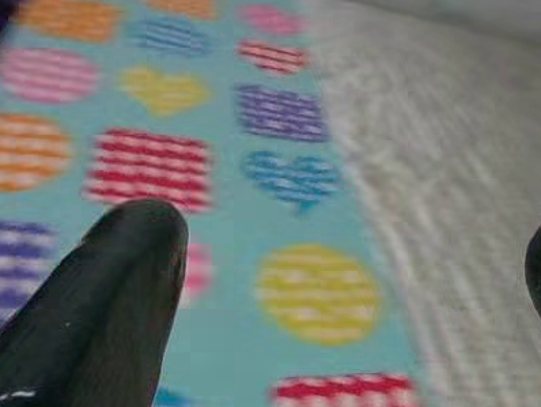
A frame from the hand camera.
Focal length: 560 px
Which of the two, the surface at <313, 315> or the surface at <59, 94>, is further from the camera?
A: the surface at <313, 315>
B: the surface at <59, 94>
B
Between the surface at <19, 282> and the surface at <63, 55>, how much farther out is the latter?
A: 62.3 cm
B: 29.6 cm
B
Depth reading at the surface at <129, 316>?
A: 1.9 cm
B: 15.3 cm
C: 7.6 cm
D: 3.7 cm
C
If you measured straight from the surface at <59, 94> to the surface at <129, 316> with a ruler, what would you get?
A: 72.8 cm
B: 51.8 cm
A
Distance from camera to the surface at <193, 264>: does it exceed 36 cm?
A: No
B: Yes
B
Estimate how far from the lens the surface at <422, 240> is.
A: 40.1 cm
B: 13.9 cm
C: 23.6 cm
D: 68.3 cm
D
